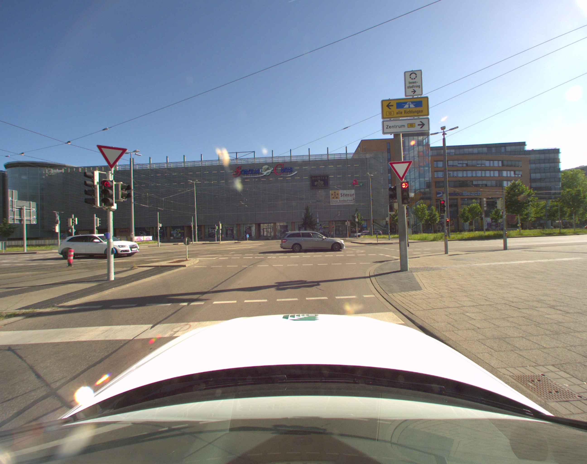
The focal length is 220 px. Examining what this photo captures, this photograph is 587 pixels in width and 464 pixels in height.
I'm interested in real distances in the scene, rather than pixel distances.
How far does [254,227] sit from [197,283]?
5856cm

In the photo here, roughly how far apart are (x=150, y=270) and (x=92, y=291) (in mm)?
3188

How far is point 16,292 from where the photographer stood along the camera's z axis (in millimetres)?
5690

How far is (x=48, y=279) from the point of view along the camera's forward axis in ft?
24.8

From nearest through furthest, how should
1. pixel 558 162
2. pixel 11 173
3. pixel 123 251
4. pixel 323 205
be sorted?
pixel 123 251
pixel 323 205
pixel 11 173
pixel 558 162

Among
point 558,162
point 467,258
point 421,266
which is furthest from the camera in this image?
point 558,162

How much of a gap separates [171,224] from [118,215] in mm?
16935

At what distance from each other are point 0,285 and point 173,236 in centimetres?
6490

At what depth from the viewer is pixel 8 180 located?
67380 mm

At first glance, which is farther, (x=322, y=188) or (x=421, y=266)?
(x=322, y=188)

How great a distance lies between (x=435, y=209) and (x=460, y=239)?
165 ft

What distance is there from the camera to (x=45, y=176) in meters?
67.4

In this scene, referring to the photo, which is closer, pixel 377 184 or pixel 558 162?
pixel 377 184

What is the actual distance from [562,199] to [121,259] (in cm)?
5011

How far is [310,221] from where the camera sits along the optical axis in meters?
53.8

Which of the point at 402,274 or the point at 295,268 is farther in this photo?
the point at 295,268

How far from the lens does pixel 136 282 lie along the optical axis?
6.74 m

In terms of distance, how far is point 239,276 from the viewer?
7745 millimetres

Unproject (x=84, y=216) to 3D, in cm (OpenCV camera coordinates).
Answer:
(-6548, -414, 6744)

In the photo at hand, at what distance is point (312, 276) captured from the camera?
7650 millimetres

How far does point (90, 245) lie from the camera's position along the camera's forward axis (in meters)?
14.7

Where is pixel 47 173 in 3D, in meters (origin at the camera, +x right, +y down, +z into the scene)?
(-76.09, -17.09, 66.90)

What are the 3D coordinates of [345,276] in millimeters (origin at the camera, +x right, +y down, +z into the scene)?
(1603, 1524, 7378)
